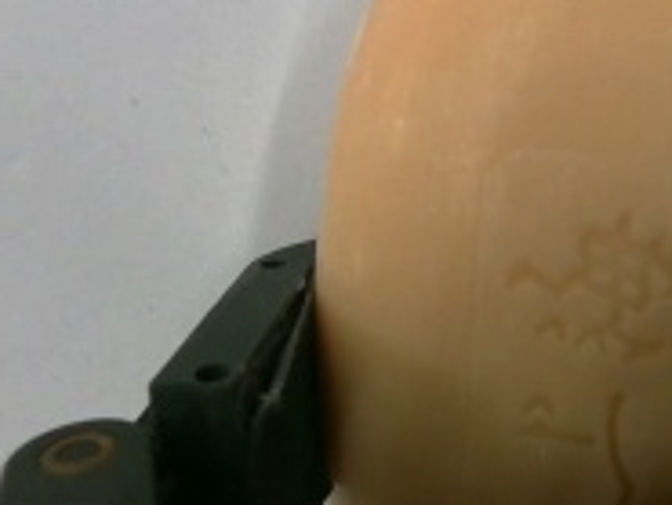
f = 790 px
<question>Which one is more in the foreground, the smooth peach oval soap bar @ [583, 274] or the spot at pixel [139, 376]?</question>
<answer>smooth peach oval soap bar @ [583, 274]</answer>
